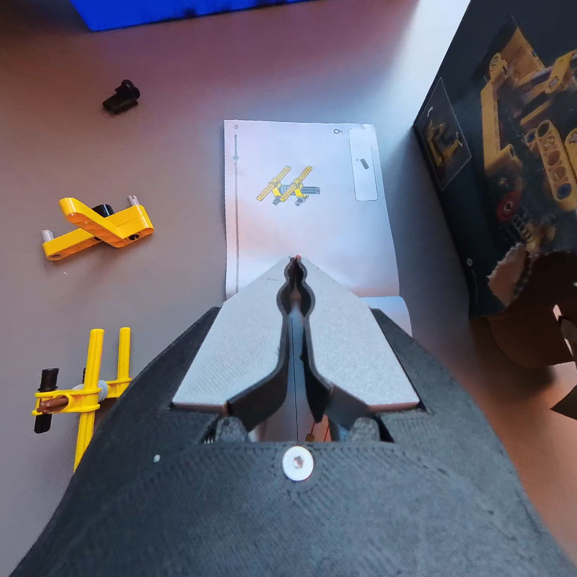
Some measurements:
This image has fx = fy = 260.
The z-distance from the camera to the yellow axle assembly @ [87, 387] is 109 mm.
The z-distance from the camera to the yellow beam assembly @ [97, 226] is 129 mm.
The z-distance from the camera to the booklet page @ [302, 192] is 165 mm.
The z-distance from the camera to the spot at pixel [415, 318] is 150 mm.
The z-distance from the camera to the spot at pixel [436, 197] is 168 mm.
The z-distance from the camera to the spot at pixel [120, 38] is 185 mm.
